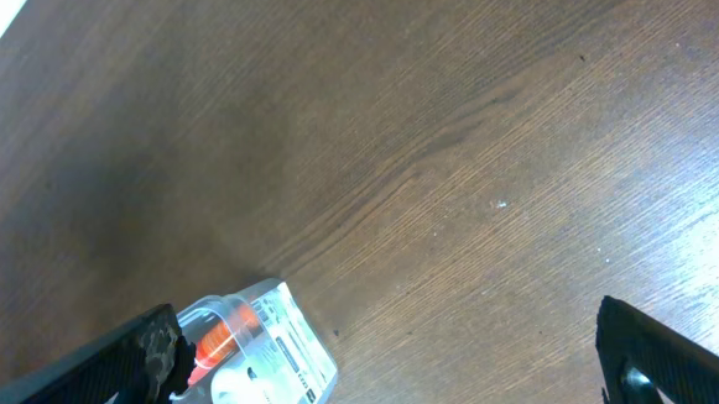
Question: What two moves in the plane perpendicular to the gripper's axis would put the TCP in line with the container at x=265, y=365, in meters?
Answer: Move 0.078 m left and 0.168 m down.

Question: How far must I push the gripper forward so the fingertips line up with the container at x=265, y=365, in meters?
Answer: Approximately 0.133 m.

